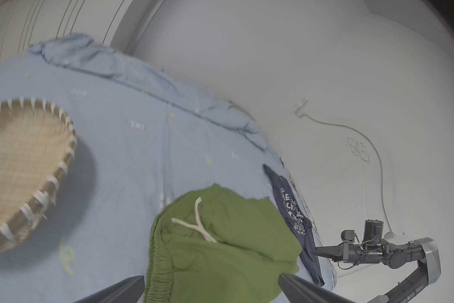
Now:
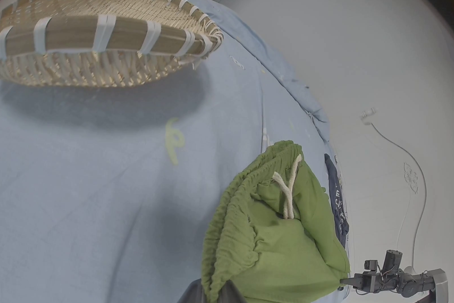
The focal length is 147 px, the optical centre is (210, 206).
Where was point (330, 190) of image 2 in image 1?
[276, 197]
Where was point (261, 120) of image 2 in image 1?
[159, 183]
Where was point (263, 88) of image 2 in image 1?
[168, 137]
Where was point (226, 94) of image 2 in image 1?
[113, 179]
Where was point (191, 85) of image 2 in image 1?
[75, 191]
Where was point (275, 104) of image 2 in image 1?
[183, 149]
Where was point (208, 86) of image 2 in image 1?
[93, 181]
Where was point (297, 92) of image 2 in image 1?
[218, 117]
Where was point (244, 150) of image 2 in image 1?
[133, 231]
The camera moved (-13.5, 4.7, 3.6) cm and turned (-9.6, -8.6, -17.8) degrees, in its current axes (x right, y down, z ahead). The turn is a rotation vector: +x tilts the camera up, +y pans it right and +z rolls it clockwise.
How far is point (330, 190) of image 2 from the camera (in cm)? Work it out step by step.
Match in image 1: (276, 197)
Lens distortion: too large to triangulate
Estimated depth ≈ 54.0 cm
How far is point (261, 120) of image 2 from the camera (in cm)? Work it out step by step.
Match in image 1: (159, 183)
Lens distortion: too large to triangulate
Estimated depth ≈ 25.2 cm
